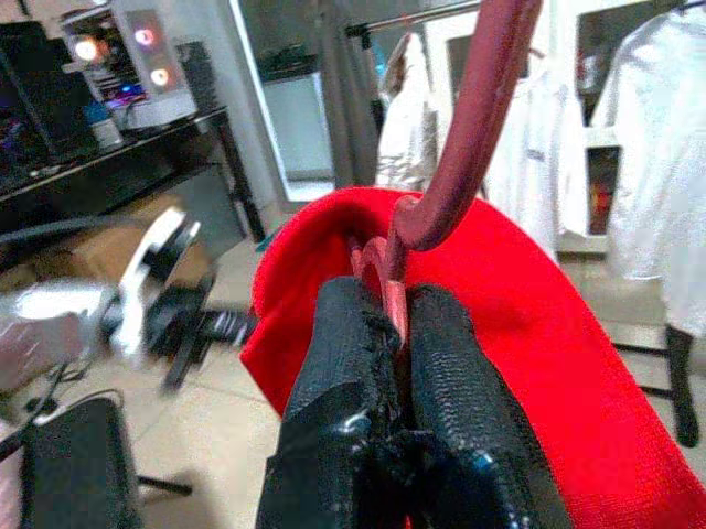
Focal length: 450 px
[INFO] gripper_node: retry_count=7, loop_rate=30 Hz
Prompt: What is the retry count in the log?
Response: 7 retries

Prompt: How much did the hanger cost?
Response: I can't tell its price from the photo.

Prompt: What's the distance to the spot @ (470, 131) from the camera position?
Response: 5.5 cm

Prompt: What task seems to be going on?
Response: Handling a hanger with red fabric

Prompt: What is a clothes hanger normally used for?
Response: It is used for hanging up clothes.

